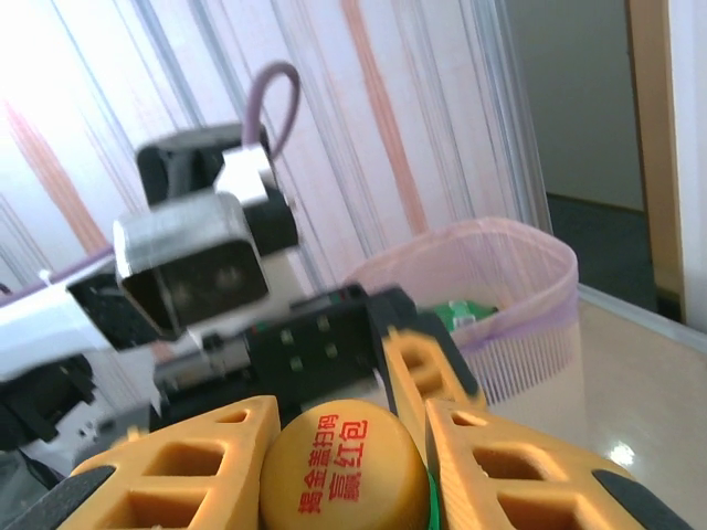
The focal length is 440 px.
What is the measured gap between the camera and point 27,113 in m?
0.609

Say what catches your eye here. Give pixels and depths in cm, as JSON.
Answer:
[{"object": "pale pink bin", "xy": [520, 276], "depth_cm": 57.9}]

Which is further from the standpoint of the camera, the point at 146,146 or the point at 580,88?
the point at 580,88

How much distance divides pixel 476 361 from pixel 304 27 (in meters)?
0.580

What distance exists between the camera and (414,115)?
0.785 meters

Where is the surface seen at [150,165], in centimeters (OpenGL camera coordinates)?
(-10.6, 5.1, -22.8)

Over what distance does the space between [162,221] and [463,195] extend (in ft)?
2.558

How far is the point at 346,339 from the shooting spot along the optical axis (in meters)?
0.190

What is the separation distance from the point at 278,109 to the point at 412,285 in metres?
0.360

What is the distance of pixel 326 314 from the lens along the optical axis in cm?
18.4

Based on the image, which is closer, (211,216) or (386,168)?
(211,216)

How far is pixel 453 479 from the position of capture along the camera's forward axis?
6.2 cm

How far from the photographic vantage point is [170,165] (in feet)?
0.705

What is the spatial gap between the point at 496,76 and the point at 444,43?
118mm

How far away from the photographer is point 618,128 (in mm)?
2361

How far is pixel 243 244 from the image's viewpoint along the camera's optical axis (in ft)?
0.453

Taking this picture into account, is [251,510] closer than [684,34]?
Yes

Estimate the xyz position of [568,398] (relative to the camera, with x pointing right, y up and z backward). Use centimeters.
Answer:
(23.4, -14.6, -46.5)
